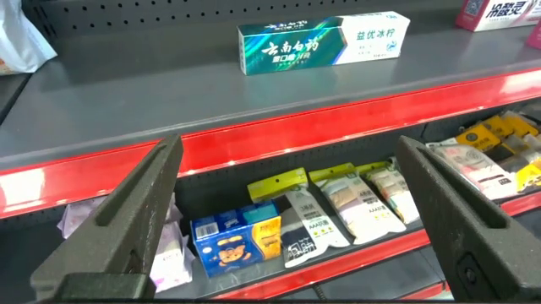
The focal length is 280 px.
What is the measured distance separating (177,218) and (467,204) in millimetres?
643

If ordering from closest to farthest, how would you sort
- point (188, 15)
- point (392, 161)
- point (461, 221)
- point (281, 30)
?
point (461, 221), point (281, 30), point (188, 15), point (392, 161)

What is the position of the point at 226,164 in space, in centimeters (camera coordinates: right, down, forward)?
(-4.7, 0.9, 28.3)

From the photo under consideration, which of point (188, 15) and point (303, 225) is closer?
point (188, 15)

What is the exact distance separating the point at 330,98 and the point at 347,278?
0.837m

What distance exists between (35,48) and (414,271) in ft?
3.880

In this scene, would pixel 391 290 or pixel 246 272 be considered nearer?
pixel 246 272

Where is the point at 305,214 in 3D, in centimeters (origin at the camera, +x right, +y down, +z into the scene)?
(7.4, 13.6, 64.1)

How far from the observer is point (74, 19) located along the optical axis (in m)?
0.439

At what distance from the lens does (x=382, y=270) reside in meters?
0.987

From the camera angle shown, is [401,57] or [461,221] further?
[401,57]

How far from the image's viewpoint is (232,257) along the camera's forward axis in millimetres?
544

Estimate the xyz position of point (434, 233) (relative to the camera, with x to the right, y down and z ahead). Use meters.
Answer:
(0.058, 0.028, 0.100)

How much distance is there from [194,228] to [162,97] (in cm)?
27.4

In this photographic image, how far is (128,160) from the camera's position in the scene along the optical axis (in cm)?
25.6

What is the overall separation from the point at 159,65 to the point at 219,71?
88 mm

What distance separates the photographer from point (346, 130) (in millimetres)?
311

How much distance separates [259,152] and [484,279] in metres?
0.229

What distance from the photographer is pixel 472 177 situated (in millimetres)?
727

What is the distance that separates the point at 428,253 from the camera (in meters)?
1.043

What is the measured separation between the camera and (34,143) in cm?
24.9

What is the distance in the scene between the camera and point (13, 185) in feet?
0.786

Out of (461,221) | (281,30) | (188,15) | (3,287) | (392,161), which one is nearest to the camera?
(461,221)
